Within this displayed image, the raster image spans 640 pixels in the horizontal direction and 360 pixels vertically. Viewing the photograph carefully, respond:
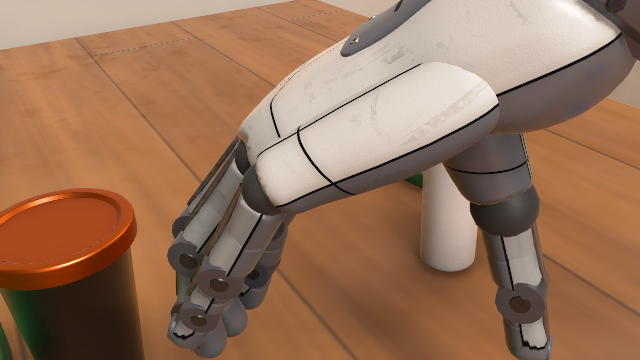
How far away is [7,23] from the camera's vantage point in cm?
87.9

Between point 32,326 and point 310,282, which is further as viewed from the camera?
point 310,282

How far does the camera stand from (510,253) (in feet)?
0.664

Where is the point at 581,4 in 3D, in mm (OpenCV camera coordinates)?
(55, -37, 127)

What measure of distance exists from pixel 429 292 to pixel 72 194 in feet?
0.629

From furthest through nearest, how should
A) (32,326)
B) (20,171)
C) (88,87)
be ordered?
(88,87), (20,171), (32,326)

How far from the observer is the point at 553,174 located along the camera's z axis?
44.7cm

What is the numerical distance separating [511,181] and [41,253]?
0.178 meters

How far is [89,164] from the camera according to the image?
0.496m

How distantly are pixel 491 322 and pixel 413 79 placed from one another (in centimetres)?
20.9

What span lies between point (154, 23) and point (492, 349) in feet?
2.767

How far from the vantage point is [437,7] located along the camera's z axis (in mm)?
143

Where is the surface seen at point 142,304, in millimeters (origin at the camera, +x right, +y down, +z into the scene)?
(-99, 69, 338)

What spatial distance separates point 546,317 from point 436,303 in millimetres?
115

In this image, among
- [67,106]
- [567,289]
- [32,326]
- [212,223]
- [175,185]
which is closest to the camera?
[212,223]

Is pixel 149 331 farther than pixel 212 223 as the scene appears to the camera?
Yes

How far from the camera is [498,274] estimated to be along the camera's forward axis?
0.680 ft

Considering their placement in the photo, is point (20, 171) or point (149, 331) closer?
point (149, 331)

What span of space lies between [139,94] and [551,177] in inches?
16.46

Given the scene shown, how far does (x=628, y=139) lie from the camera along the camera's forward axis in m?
0.492

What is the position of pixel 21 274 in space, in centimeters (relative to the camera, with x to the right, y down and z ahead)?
(-11.1, 3.5, 22.6)

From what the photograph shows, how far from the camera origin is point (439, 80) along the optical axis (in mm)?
137

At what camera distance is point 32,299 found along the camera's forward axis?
0.237m
